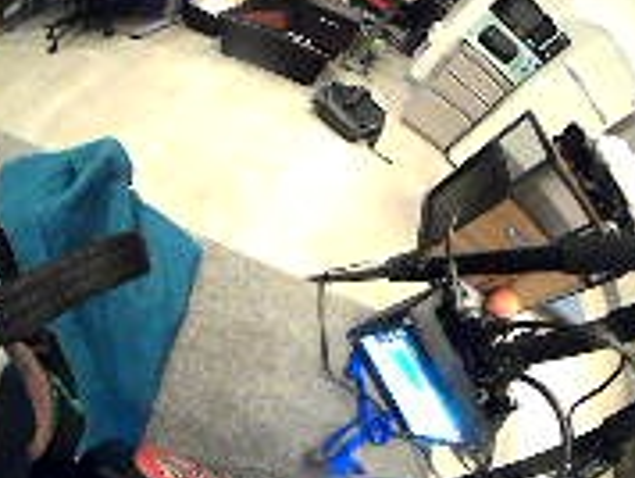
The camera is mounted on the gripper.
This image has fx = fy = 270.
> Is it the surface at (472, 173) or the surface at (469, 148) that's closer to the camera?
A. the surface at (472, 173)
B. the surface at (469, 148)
A.
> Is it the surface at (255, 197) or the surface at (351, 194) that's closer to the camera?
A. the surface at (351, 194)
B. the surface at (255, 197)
B.
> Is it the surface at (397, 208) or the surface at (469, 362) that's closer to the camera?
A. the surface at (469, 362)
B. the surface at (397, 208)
A.
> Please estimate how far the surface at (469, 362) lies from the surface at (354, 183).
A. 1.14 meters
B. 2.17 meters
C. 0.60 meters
A.
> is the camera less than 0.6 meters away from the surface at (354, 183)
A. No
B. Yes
A.
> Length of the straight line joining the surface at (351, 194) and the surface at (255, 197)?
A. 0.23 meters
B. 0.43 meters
B.
